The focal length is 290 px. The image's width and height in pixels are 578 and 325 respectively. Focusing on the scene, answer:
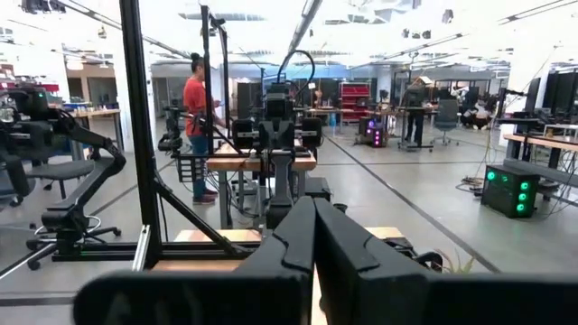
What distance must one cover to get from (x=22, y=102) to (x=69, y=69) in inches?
218.49

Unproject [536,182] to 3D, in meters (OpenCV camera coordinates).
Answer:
(2.596, 0.235, 3.029)

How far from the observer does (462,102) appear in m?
5.543

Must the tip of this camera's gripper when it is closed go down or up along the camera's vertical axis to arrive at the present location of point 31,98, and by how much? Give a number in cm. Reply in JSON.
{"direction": "up", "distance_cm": 16.6}

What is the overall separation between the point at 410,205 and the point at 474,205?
2.466ft

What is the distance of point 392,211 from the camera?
3255 millimetres

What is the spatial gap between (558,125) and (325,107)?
11.587 ft

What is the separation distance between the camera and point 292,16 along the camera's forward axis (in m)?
5.099

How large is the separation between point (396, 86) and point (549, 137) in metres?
3.195

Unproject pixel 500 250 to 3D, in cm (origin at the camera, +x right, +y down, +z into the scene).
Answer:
(178.9, 75.7, 244.1)

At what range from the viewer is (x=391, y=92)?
589.9cm

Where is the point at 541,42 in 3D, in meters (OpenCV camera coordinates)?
(3.417, -1.578, 3.920)

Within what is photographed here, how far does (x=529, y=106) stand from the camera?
3.578 metres

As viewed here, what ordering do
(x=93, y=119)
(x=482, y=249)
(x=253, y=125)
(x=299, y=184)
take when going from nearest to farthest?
(x=253, y=125), (x=299, y=184), (x=482, y=249), (x=93, y=119)

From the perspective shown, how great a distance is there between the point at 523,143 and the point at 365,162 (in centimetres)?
237.4

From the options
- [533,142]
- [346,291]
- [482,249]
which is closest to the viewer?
[346,291]

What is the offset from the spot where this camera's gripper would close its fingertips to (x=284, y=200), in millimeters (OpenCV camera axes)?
(-17, 95, 716)

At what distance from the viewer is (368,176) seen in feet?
14.995

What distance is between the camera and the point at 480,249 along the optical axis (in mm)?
2461

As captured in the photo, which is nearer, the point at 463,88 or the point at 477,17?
the point at 477,17

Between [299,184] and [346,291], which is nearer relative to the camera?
[346,291]

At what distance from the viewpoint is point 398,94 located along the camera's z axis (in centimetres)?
589.9

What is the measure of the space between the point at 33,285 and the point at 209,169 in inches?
56.02

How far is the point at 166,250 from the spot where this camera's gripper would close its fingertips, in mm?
858

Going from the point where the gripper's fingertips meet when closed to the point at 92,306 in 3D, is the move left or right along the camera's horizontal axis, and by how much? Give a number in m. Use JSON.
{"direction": "left", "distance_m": 0.034}

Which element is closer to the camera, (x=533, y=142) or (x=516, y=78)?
(x=533, y=142)

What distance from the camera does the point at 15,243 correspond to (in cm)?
250.9
